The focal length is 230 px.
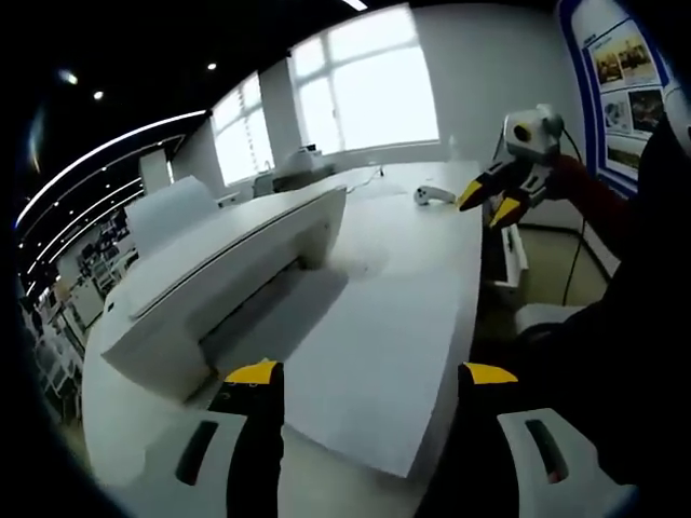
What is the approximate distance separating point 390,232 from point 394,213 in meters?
0.144

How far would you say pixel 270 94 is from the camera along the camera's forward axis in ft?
7.931

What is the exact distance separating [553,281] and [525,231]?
88.9 centimetres

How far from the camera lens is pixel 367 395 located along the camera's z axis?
155 millimetres

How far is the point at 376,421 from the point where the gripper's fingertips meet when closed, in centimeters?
6.4

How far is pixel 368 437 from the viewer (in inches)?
4.80

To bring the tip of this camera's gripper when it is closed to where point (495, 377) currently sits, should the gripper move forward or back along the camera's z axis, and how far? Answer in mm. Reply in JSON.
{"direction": "back", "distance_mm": 45}

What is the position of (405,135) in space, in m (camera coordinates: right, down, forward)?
(0.426, -1.345, 2.153)

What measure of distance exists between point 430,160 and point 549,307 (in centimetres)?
218.7

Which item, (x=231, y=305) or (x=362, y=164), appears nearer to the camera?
(x=231, y=305)

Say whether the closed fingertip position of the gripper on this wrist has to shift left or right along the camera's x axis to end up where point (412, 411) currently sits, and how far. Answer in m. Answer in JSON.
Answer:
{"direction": "right", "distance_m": 0.035}

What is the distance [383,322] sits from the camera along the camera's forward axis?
0.223m

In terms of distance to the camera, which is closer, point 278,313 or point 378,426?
point 378,426

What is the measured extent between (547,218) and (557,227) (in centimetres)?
16.8

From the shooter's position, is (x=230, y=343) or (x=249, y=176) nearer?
(x=230, y=343)

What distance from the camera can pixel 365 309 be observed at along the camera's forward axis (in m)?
0.252

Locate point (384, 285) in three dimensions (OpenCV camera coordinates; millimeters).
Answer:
(24, 30, 283)

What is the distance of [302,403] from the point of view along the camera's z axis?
0.160 metres

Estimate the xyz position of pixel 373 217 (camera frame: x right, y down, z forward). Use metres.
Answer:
(0.021, -0.125, 0.645)

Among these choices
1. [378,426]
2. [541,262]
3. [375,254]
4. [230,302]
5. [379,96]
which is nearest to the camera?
[378,426]

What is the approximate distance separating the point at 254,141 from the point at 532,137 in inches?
154.62

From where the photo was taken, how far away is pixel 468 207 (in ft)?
0.897

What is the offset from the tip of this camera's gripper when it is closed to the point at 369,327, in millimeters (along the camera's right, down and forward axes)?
(7, 16, 98)

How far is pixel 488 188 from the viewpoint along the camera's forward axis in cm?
26.6

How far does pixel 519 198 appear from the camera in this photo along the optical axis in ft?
0.724

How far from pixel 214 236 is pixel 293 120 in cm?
304.9

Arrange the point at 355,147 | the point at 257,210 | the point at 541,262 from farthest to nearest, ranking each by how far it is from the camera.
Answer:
1. the point at 355,147
2. the point at 541,262
3. the point at 257,210
